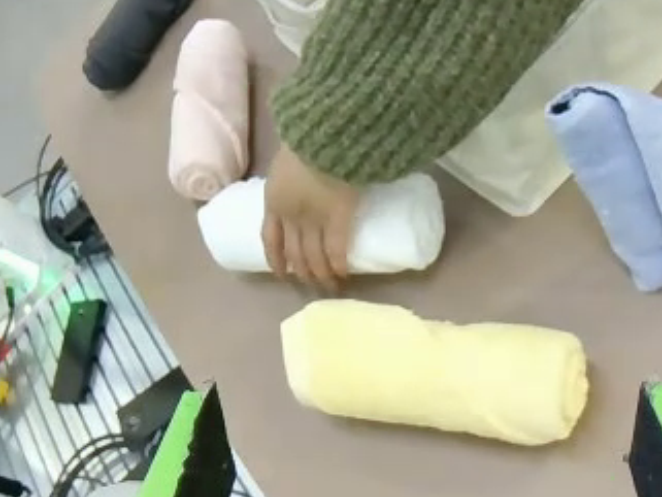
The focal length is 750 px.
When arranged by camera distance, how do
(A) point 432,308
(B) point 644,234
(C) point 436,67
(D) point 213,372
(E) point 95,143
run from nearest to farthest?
(C) point 436,67 < (B) point 644,234 < (A) point 432,308 < (D) point 213,372 < (E) point 95,143

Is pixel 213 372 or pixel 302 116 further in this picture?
pixel 213 372

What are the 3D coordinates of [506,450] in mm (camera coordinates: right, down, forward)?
(130, 154, 540)

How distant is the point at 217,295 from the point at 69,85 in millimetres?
530

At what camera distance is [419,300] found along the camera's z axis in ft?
2.089

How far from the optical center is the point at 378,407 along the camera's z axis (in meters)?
0.548

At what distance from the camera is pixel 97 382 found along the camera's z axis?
38.40 inches

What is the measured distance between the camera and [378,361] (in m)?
0.542

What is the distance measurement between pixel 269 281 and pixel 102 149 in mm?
377

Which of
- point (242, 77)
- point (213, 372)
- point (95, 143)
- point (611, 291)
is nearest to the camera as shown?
point (611, 291)

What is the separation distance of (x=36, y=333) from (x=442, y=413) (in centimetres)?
76.8

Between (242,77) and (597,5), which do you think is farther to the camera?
(242,77)

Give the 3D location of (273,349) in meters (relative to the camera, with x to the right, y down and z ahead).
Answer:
(-0.054, 0.093, 0.684)

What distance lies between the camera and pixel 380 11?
0.439 m

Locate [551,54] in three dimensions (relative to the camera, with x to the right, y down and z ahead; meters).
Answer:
(0.161, -0.142, 0.519)

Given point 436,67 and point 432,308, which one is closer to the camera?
point 436,67

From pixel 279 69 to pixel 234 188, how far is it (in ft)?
0.755

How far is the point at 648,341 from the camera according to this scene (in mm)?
524

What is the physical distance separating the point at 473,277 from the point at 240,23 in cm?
51.5

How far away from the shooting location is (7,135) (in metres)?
2.892

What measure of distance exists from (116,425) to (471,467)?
0.541 m

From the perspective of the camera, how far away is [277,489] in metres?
0.615

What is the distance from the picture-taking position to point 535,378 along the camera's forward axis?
478 mm
